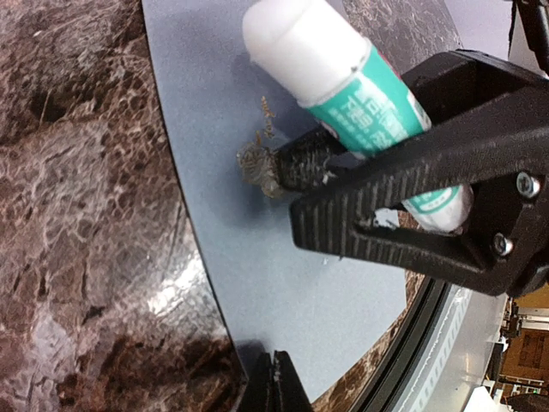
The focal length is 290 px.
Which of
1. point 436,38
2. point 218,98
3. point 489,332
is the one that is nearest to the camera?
point 218,98

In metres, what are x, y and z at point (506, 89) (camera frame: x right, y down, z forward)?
(0.075, -0.037, 0.066)

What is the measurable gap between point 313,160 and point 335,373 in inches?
3.83

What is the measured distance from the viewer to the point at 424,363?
183mm

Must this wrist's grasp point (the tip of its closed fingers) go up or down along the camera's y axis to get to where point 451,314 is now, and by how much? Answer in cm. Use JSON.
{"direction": "down", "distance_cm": 4.3}

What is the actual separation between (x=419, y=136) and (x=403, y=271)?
0.120m

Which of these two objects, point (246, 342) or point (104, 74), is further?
point (246, 342)

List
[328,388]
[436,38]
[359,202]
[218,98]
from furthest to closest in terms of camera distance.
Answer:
[436,38] → [328,388] → [218,98] → [359,202]

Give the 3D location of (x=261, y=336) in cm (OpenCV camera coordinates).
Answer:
(-0.2, 4.5, 9.5)

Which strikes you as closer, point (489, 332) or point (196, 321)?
point (196, 321)

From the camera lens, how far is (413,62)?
19.3cm

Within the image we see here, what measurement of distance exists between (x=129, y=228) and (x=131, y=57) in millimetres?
48

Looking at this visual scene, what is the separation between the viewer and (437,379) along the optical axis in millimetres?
208

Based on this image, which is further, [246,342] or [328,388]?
[328,388]

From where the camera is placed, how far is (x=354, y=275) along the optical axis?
12.8 cm

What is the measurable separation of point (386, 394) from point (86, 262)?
0.185 meters

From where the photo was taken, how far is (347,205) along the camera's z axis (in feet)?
0.215

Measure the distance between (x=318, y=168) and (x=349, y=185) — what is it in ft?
0.118

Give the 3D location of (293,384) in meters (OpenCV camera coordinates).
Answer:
(0.007, 0.048, 0.069)

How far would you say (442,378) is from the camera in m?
0.219

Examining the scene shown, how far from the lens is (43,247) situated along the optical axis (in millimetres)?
56

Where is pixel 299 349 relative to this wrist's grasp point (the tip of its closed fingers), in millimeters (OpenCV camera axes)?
(10, 2, 13)

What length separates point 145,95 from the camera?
0.242 feet

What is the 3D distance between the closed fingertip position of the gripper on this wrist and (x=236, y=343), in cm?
1.6

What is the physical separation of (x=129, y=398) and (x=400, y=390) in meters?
0.180

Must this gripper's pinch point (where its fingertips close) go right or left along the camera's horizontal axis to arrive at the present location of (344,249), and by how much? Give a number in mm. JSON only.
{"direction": "right", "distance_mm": 17}

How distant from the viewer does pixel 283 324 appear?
101mm
